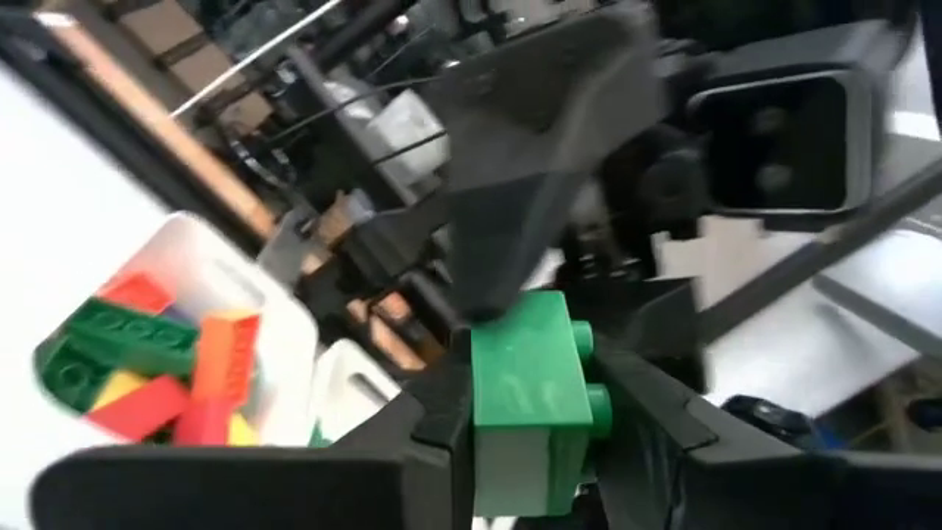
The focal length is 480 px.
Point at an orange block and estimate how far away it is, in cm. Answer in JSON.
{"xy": [227, 329], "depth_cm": 28.9}
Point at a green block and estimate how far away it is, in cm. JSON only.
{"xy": [133, 340], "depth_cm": 27.5}
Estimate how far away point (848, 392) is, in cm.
268.4
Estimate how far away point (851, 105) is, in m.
0.123
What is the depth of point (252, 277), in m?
0.381
